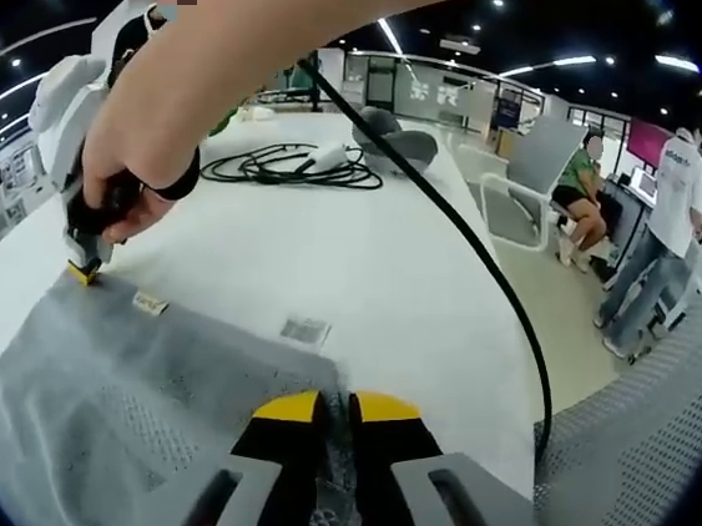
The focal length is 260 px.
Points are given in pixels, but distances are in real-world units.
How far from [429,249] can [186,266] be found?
21.8cm

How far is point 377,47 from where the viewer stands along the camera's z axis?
4541 mm

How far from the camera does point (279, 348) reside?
5.56 inches

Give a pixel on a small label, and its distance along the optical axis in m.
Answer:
(150, 303), 0.155 m

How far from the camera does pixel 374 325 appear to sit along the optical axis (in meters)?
0.163

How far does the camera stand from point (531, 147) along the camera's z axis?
96.8cm

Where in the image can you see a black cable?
(288, 163)

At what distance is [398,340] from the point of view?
0.154 metres

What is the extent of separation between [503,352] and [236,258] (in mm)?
216

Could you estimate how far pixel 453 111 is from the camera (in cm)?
498.7

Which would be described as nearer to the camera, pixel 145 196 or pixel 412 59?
pixel 145 196

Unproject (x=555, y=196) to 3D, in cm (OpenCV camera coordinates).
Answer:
(182.4, -61.7, 178.3)

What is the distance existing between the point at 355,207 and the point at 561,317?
1744mm

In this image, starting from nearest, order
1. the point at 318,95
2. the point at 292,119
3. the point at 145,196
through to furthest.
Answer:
the point at 145,196
the point at 292,119
the point at 318,95

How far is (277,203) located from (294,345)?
20.0 cm

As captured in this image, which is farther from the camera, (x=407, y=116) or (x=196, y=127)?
(x=407, y=116)

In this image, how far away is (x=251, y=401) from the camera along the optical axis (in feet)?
0.367

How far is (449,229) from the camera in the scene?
27.4cm

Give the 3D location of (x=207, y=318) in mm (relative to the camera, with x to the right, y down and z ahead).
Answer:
(-93, 35, 152)
